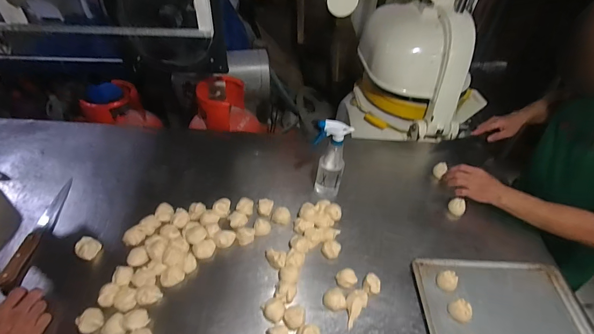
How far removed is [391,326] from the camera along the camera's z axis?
0.665 metres

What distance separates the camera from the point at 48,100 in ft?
6.105

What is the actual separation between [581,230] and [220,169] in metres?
0.894

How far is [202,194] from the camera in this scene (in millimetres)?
895

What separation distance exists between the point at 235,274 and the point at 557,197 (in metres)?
0.847

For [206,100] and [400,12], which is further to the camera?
[206,100]

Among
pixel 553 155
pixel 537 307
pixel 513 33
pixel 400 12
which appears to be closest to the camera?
pixel 537 307

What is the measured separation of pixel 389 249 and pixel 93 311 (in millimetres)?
658

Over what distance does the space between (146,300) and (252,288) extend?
0.712 feet

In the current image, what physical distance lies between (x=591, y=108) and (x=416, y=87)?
45.3 cm

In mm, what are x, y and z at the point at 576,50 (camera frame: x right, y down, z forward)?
(645, -269, 736)

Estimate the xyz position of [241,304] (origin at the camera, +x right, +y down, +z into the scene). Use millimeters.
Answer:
(-119, 296, 687)

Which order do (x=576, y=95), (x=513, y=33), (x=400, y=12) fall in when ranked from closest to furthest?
1. (x=576, y=95)
2. (x=400, y=12)
3. (x=513, y=33)

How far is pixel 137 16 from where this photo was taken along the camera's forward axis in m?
0.963

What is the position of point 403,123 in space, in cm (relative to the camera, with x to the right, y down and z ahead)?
(38.7, -15.9, 115.6)

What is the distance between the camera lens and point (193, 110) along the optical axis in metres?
1.439

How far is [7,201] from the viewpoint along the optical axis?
0.820m

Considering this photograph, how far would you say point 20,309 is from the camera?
603mm

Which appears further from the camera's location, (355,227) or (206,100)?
(206,100)

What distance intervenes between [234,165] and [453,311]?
66.0 centimetres

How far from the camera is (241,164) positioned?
0.955m

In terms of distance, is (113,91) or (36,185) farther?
(113,91)

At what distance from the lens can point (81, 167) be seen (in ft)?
2.983
